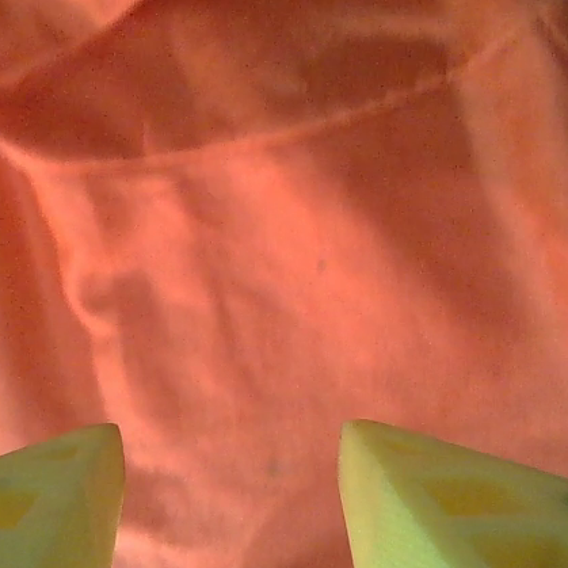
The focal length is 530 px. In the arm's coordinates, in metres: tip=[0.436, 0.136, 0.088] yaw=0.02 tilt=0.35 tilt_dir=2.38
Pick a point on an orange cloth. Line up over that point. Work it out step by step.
Orange cloth: pixel (237, 189)
Where the gripper would land: (287, 317)
Offset right in the image ≈ -0.014 m
Offset up in the image ≈ 0.039 m
Image right, in the arm's axes = (cos(yaw), sin(yaw)) = (cos(0.02), sin(0.02)) = (1.000, 0.020)
Image up, in the arm's axes = (-sin(yaw), cos(yaw)) = (-0.020, 1.000)
Move = offset right × image right + offset up × image up = -0.014 × (1.000, 0.020) + 0.039 × (-0.020, 1.000) = (-0.015, 0.039) m
New position = tip + move = (0.436, 0.136) + (-0.015, 0.039) = (0.421, 0.175) m
Distance to move = √((-0.015)² + 0.039²) = 0.042 m
Already lined up (within 0.02 m)? 0.042 ≥ 0.02, so no
